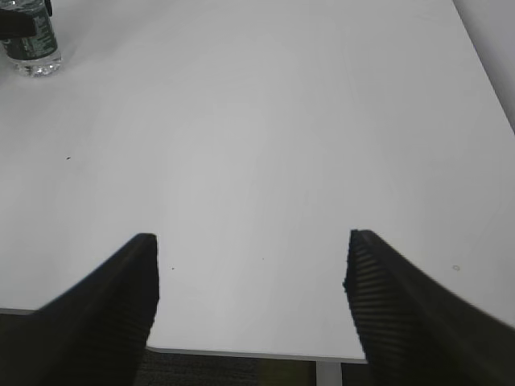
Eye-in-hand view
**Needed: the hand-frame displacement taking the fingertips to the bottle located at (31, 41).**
left 24.4cm, up 2.9cm and forward 37.7cm

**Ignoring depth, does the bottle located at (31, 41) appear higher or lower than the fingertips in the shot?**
higher

